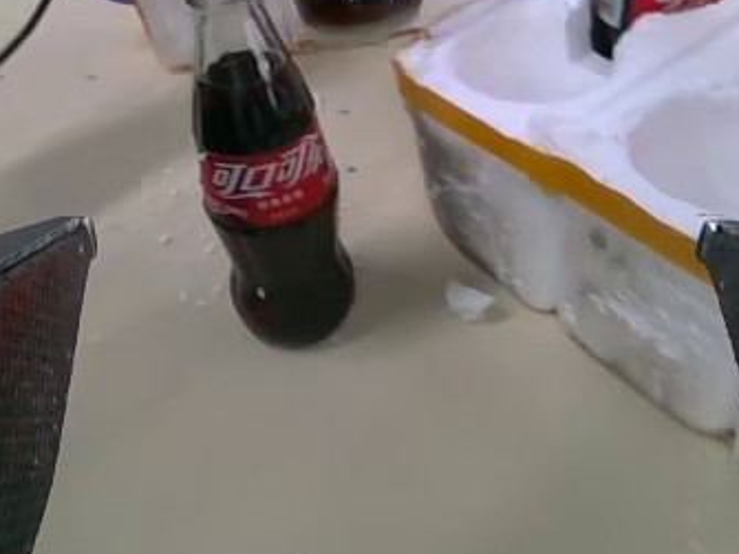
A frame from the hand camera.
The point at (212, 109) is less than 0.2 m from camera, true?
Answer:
no
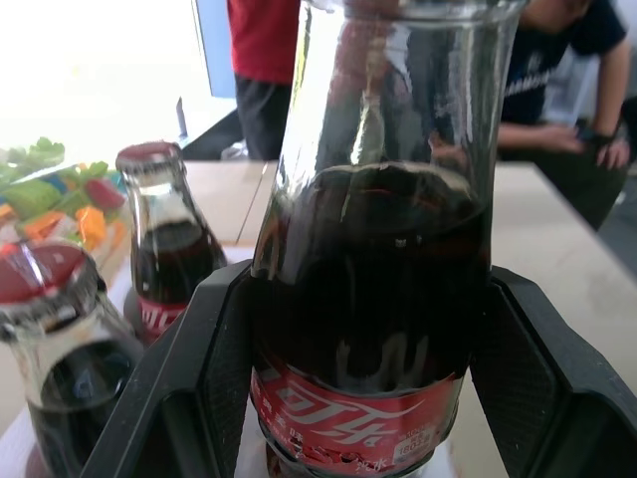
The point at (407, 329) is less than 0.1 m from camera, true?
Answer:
yes
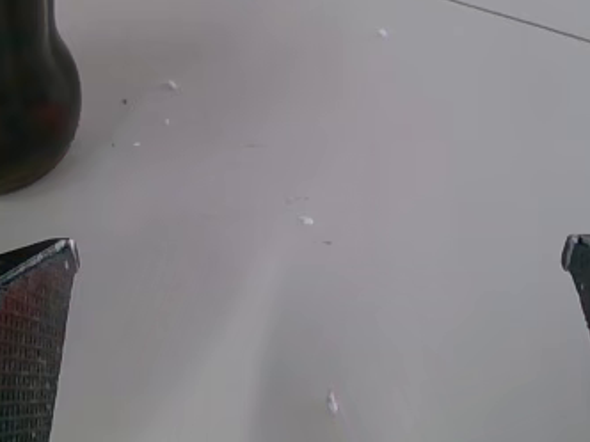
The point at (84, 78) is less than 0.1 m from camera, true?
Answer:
no
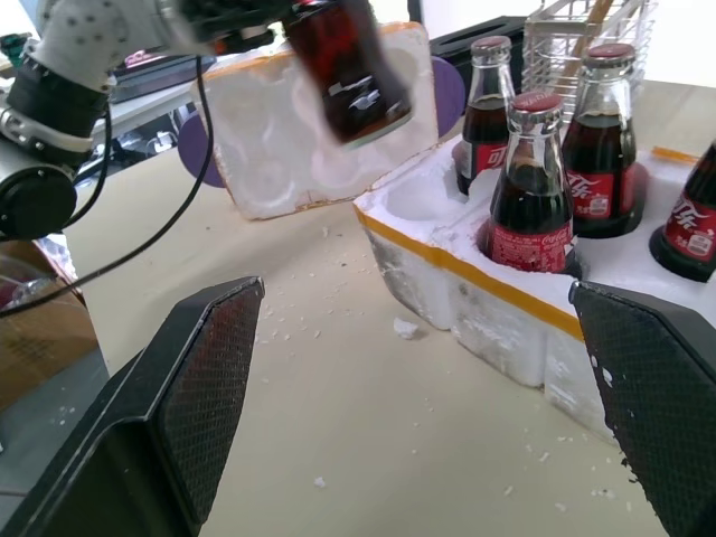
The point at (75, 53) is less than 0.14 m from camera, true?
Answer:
no
